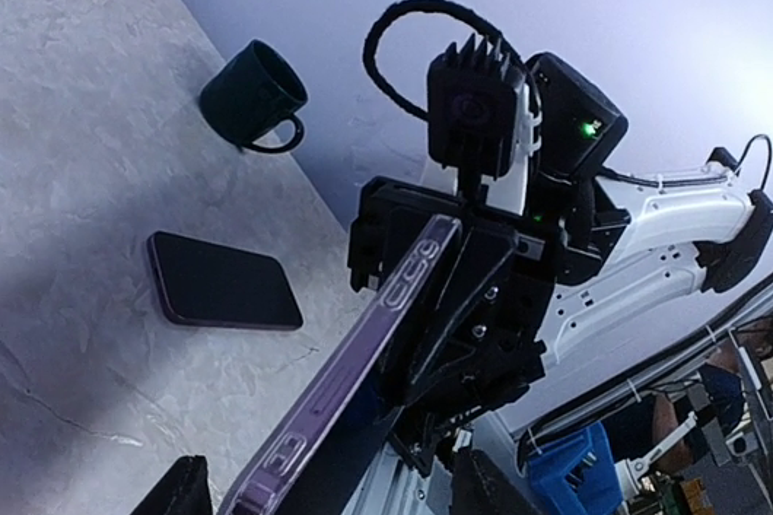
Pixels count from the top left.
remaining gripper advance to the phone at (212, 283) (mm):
253
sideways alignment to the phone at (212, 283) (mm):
83 to the left
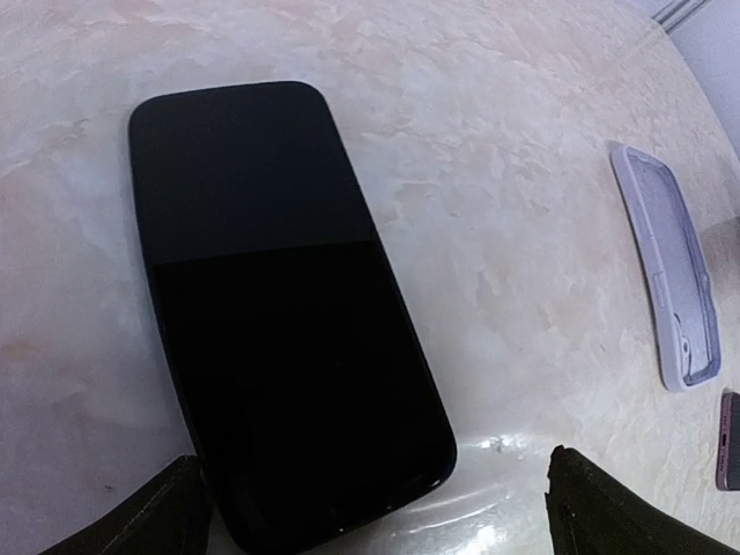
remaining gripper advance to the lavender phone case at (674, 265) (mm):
129
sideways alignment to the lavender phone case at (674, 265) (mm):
192 to the right
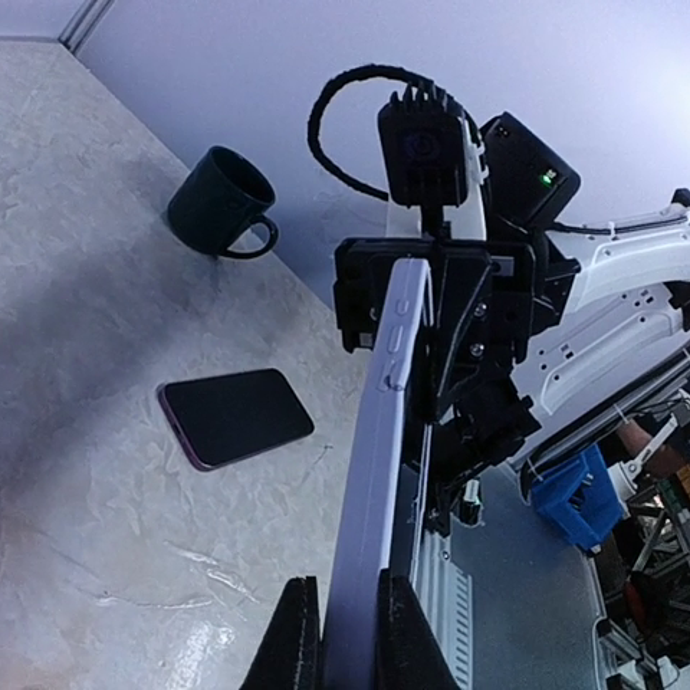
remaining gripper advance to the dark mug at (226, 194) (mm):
424
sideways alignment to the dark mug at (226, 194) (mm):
107 to the left
